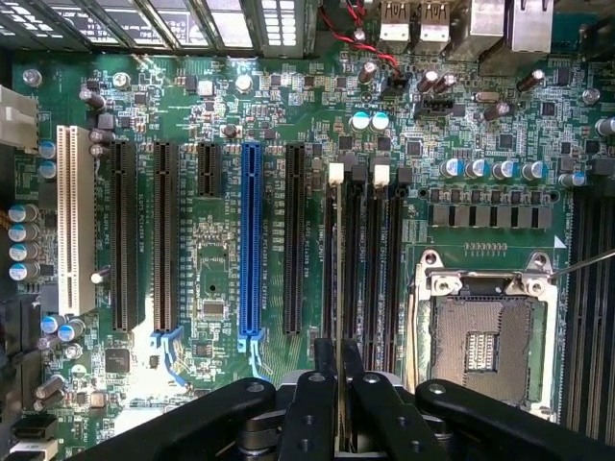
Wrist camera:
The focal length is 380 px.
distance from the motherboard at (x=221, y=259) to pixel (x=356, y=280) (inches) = 2.6
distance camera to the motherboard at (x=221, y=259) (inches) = 7.3
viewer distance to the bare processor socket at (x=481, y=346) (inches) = 7.4
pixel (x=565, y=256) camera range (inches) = 7.4
